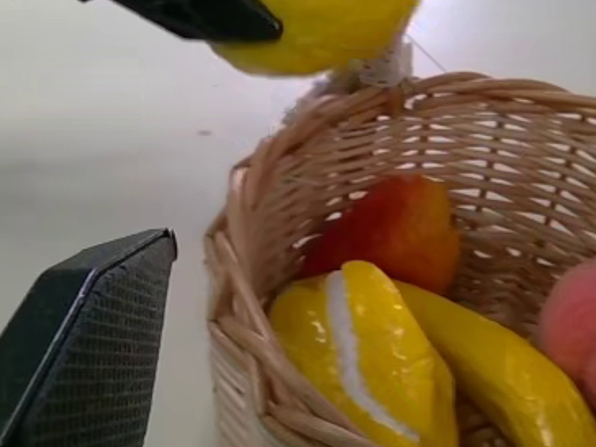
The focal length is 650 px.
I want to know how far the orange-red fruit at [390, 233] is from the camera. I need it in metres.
0.262
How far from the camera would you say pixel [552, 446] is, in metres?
0.203
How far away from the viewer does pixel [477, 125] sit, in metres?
0.267
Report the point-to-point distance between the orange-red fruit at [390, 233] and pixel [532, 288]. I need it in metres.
0.078
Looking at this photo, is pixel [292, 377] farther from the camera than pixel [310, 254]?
no
